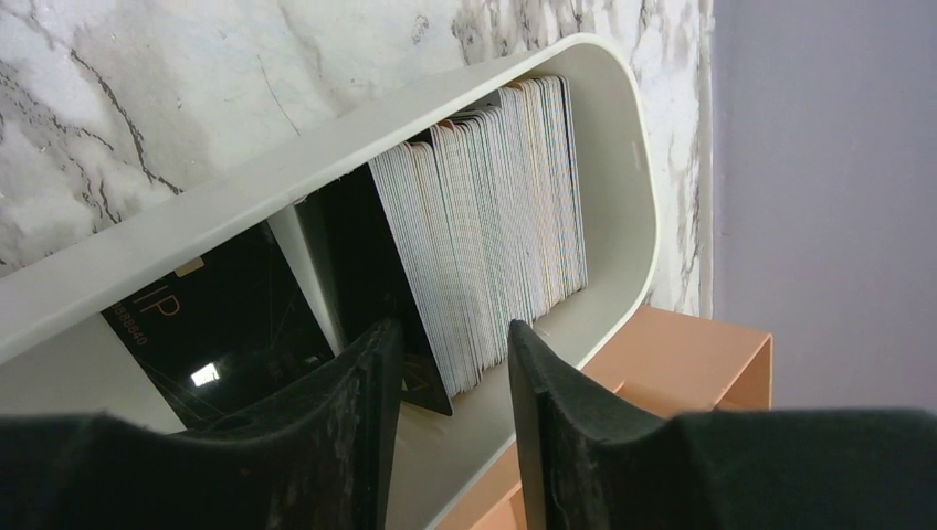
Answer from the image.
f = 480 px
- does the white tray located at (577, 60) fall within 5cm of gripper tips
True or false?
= False
